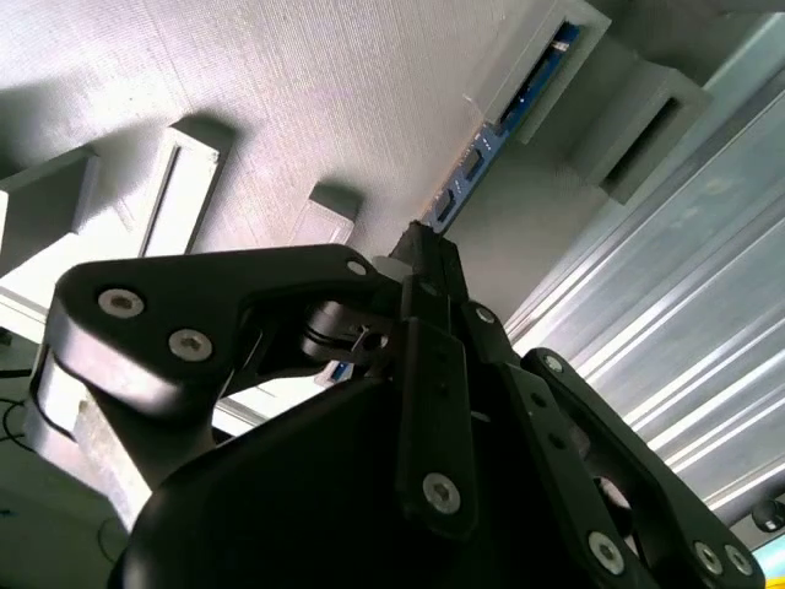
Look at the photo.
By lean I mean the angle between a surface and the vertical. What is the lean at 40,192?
4 deg
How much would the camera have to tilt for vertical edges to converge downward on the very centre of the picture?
33 deg
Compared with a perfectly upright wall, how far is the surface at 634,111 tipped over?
9 deg
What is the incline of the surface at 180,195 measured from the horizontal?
1 deg
